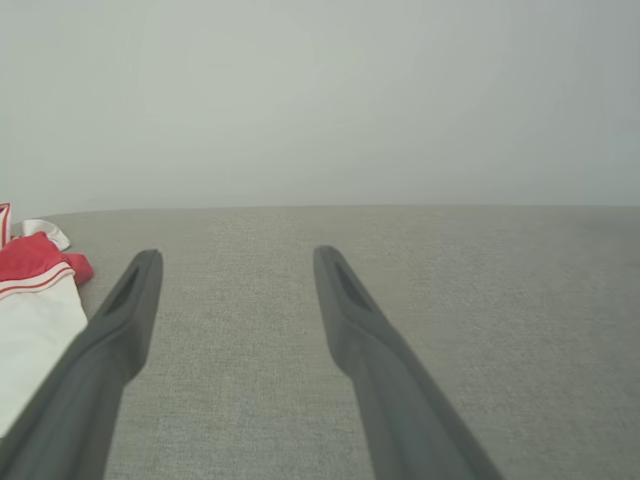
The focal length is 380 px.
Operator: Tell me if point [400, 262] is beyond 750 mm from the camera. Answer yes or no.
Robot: No
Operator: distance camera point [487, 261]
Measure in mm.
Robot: 375 mm or so.
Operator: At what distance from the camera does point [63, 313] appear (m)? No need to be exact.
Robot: About 0.27 m.
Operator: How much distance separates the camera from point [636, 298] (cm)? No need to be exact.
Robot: 34 cm, roughly.
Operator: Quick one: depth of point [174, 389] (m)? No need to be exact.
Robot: I'd estimate 0.24 m.
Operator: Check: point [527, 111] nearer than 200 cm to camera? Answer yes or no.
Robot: Yes
